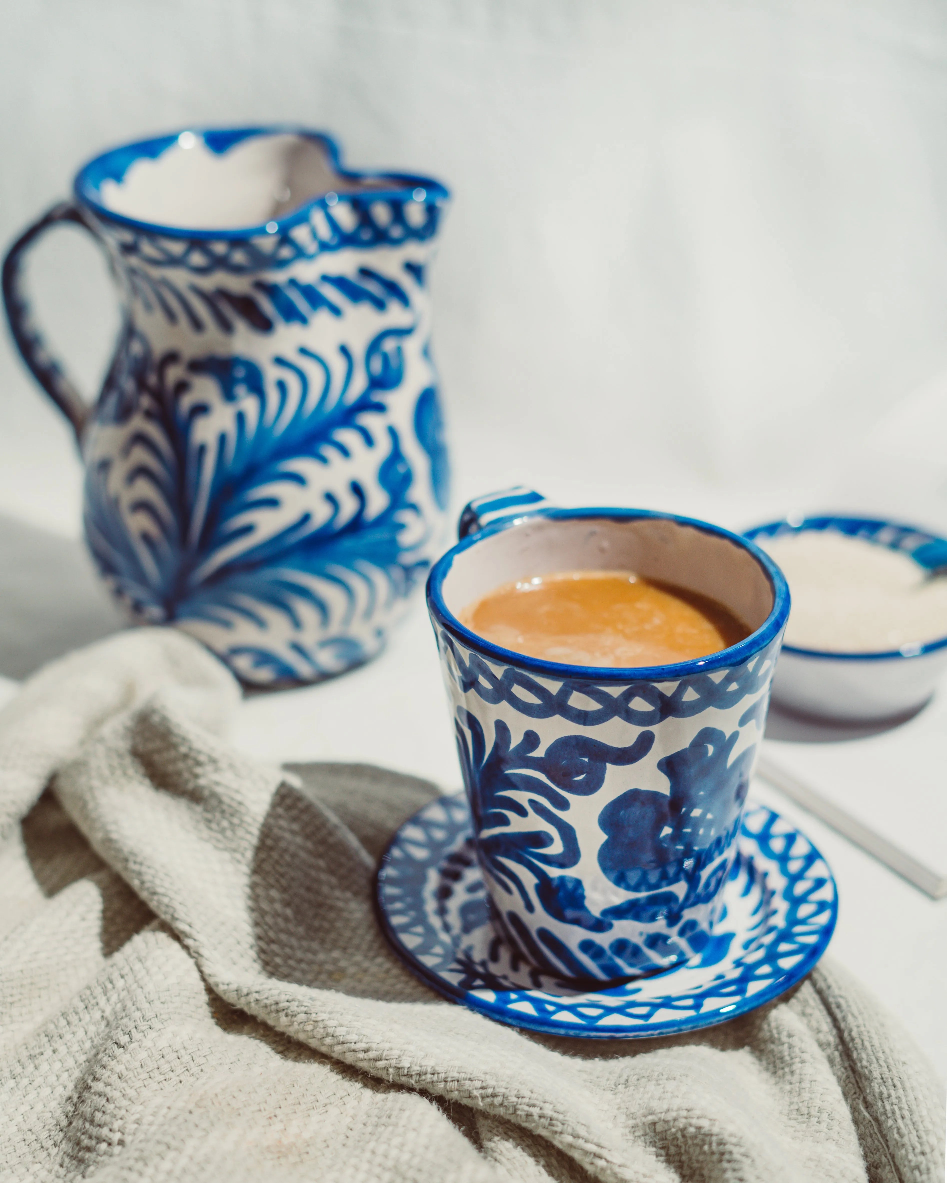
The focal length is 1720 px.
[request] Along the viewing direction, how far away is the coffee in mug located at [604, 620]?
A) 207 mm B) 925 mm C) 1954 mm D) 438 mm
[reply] D
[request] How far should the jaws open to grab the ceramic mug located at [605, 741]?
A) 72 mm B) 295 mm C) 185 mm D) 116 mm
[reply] A
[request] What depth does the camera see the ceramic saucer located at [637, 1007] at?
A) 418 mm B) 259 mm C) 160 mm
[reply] A
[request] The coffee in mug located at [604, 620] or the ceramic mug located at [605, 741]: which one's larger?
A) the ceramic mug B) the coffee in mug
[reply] A
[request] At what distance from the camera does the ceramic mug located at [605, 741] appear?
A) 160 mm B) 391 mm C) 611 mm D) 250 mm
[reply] B
